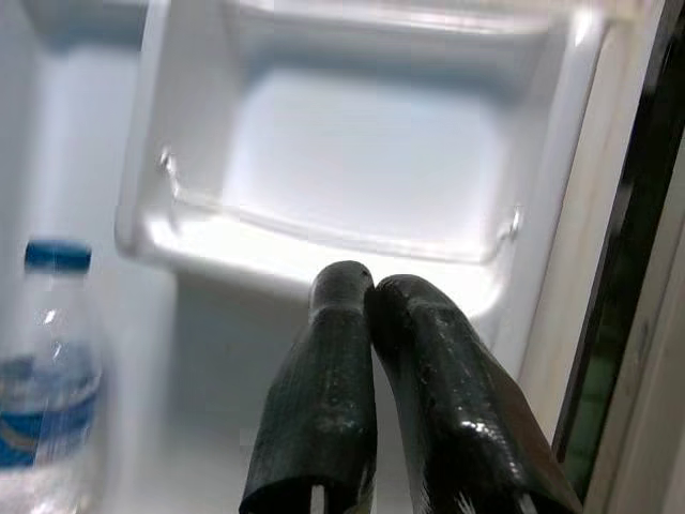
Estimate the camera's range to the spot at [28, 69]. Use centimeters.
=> About 27.0 centimeters.
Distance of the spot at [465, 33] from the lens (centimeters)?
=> About 22.4 centimeters.
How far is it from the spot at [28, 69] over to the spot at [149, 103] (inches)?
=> About 5.4 inches.
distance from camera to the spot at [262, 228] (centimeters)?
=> About 24.8 centimeters.
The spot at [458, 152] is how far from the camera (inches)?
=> About 9.2 inches.
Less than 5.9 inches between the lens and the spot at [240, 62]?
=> No.
